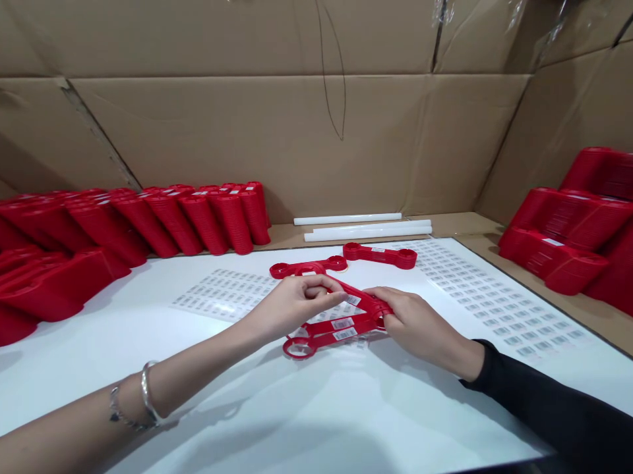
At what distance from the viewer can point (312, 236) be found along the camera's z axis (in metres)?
0.530

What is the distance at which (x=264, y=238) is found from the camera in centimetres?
55.0

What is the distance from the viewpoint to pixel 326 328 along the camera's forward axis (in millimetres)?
260

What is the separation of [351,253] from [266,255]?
0.195 metres

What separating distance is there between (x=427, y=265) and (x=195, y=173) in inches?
24.55

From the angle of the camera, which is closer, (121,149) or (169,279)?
(169,279)

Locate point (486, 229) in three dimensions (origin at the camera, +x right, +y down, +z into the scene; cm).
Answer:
(46.2, -2.9, 53.5)

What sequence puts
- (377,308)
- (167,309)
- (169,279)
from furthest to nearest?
(169,279) > (167,309) > (377,308)

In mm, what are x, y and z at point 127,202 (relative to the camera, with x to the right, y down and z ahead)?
(-358, -88, 443)

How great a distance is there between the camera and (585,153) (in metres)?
0.322

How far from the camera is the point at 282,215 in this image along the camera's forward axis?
2.105ft

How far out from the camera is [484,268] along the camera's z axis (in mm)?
386

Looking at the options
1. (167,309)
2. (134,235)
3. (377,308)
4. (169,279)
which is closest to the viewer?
(377,308)

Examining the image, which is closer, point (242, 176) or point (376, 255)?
point (376, 255)

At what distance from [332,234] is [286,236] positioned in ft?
0.460

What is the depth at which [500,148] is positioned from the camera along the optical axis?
52.2 cm

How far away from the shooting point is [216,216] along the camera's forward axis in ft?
1.558

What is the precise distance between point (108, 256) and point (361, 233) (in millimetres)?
527

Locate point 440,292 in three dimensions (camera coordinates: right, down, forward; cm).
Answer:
(20.7, 12.3, 33.9)

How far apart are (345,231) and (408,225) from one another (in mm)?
172

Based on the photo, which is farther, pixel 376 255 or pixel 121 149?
pixel 121 149

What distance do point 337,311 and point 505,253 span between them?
1.254 feet

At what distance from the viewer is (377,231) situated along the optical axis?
53.4 centimetres
